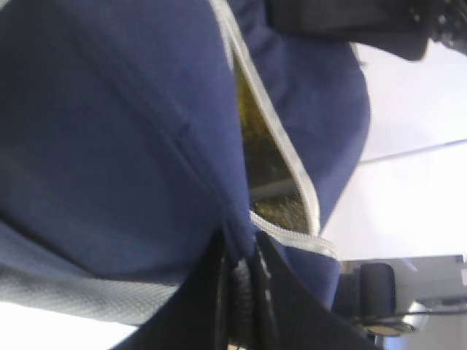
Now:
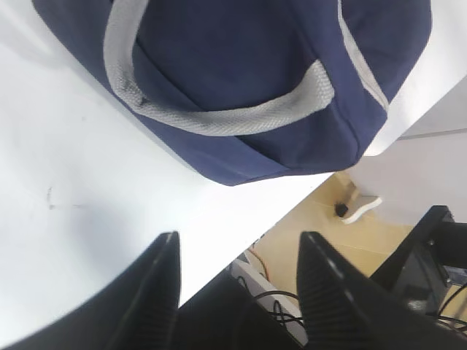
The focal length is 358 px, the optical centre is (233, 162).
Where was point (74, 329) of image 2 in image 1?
on the gripper
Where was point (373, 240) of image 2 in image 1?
hidden
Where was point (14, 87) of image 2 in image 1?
out of view
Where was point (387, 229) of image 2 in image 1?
hidden
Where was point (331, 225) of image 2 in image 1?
hidden
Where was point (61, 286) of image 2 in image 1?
out of view
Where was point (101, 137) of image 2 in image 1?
out of view
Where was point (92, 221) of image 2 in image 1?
out of view
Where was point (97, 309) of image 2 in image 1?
on the gripper
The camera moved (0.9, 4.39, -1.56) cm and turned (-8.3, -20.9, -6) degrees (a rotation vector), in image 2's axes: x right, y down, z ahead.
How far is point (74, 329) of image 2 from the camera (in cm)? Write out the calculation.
Match in image 1: it moves with the camera, so can't triangulate
Estimated depth ≈ 6.6 cm
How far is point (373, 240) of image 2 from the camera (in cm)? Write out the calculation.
Match in image 1: hidden, so can't triangulate
Estimated depth ≈ 151.1 cm
